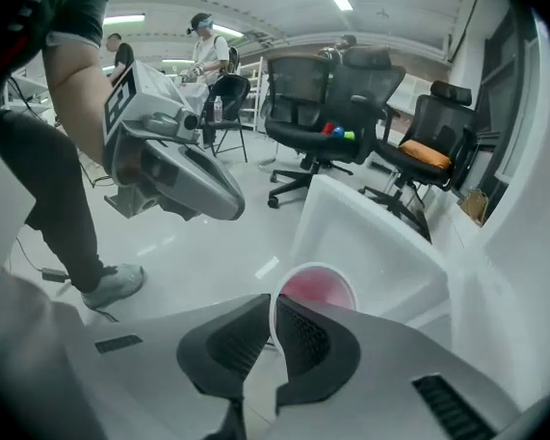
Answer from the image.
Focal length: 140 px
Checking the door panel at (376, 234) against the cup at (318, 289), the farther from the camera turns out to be the door panel.
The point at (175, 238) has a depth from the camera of 0.61 m.
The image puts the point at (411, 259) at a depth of 0.16 m.
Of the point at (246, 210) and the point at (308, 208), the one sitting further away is the point at (246, 210).
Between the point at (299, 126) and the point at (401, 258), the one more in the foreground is the point at (401, 258).
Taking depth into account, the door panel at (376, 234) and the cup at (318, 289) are 0.16 m apart.
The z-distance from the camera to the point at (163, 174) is 0.11 m.
